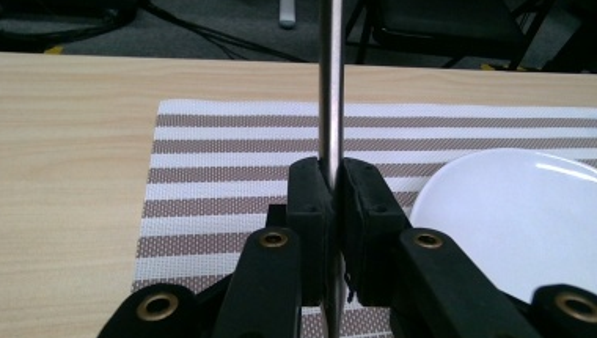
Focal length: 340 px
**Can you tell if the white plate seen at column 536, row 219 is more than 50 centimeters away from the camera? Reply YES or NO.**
NO.

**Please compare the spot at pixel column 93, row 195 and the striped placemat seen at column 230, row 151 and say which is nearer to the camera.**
the spot at pixel column 93, row 195

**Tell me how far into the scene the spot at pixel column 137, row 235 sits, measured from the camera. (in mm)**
Maybe 176 millimeters.

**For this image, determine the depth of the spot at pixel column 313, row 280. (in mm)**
I'd estimate 80 millimeters.

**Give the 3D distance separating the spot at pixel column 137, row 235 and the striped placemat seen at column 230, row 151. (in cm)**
approx 7.3 centimeters

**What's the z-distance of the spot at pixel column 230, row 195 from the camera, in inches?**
About 7.8 inches.

